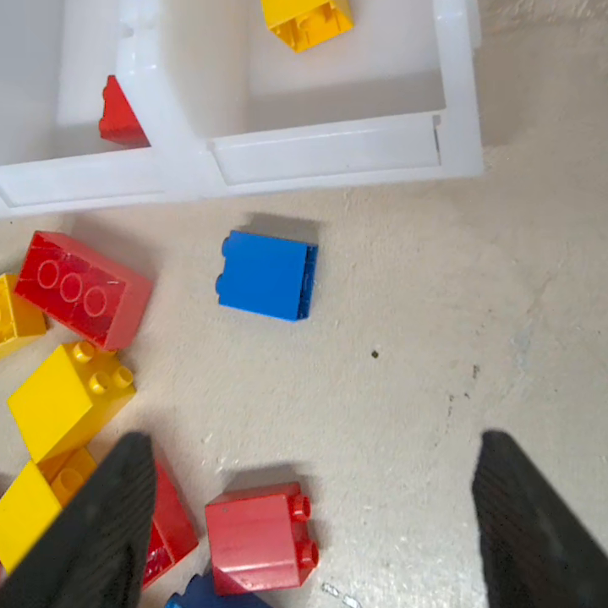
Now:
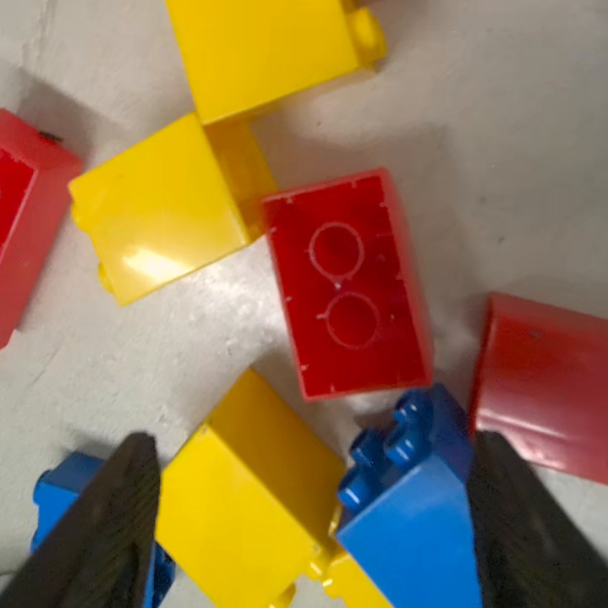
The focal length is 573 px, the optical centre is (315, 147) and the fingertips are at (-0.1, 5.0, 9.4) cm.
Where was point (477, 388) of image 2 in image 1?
[212, 555]
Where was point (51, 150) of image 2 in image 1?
out of view
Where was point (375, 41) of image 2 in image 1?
[102, 387]
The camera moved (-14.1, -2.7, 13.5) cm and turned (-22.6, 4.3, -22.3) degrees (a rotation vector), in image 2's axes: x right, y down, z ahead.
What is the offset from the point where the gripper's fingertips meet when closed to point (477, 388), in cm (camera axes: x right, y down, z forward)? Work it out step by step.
In image 1: (212, 555)
Lens distortion: small
Without the rotation = (212, 555) rotated by (22.6, -4.3, 22.3) degrees = (98, 223)
Shift in x = 98 - 477 = -379 px
Pixels from centre = 98 - 315 = -217 px
Depth = (focal length * move right - pixels from centre * move ahead) / shift = (573 * (-14.1) - (-217) * 13.5) / (-379) = (-8079.3 - (-2929.5)) / (-379) = -5149.8 / (-379) = 13.6 cm
Right of the camera ≈ 3.8 cm
Down from the camera ≈ 5.4 cm
Offset = (right, down, depth) - fingertips = (3.8, 5.4, 13.6) - (-0.1, 5.0, 9.4) = (3.9, 0.4, 4.2) cm
Is that point where the fingertips would close? no
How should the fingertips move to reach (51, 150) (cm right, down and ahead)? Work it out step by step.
In image 1: out of view, so can't triangulate
Depth by eye ≈ 16.8 cm
Right of the camera = (x - centre x) * depth / focal length = (51 - 315) * 16.8 / 573 = -7.7 cm
Down from the camera = (y - centre y) * depth / focal length = (150 - 147) * 16.8 / 573 = 0.1 cm
Offset = (right, down, depth) - fingertips = (-7.7, 0.1, 16.8) - (-0.1, 5.0, 9.4) = (-7.6, -4.9, 7.4) cm
Is that point where the fingertips would close? no
